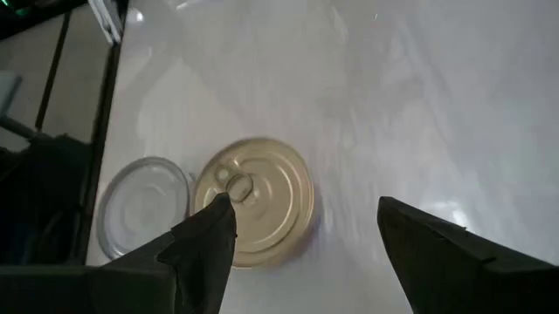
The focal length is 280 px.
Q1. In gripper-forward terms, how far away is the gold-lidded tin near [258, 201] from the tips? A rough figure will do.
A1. 6 cm

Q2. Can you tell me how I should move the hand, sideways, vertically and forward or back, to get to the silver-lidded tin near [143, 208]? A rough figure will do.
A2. Left: 12 cm; down: 6 cm; forward: 10 cm

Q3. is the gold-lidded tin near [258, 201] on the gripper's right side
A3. No

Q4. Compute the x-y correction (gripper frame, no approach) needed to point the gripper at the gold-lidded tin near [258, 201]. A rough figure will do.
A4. Left: 3 cm; down: 3 cm

